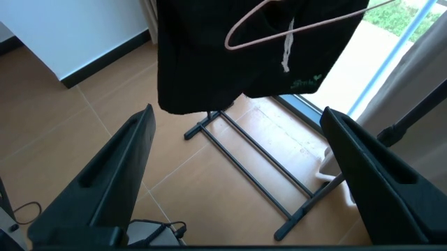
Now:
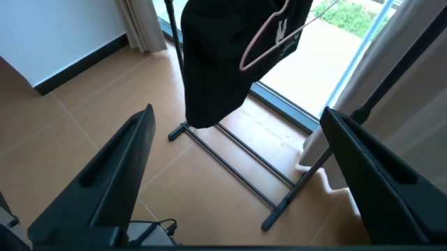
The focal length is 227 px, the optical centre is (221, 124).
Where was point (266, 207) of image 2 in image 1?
[280, 216]
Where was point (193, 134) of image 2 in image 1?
[209, 134]
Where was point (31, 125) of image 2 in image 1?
[56, 116]
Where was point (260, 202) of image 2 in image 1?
[274, 210]
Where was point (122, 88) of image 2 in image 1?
[142, 84]
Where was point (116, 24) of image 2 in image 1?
[140, 20]
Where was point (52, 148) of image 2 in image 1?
[73, 140]
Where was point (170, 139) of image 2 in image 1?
[186, 138]
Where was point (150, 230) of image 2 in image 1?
[159, 231]
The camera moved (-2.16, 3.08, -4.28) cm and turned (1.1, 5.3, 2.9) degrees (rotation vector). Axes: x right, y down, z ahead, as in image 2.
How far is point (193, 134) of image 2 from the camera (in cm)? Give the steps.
In image 1: (209, 134)
Lens distortion: small
With the camera's turn undone = (209, 134) rotated by (-1.1, -5.3, -2.9) degrees = (188, 140)
Shift in y = 140 − 134 = 6 px, too small to triangulate
Depth ≈ 138.3 cm
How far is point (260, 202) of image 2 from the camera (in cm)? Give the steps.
In image 1: (274, 210)
Lens distortion: small
With the camera's turn undone = (274, 210) rotated by (-1.1, -5.3, -2.9) degrees = (257, 211)
Shift in y = 211 − 202 = 9 px, too small to triangulate
Depth ≈ 118.2 cm
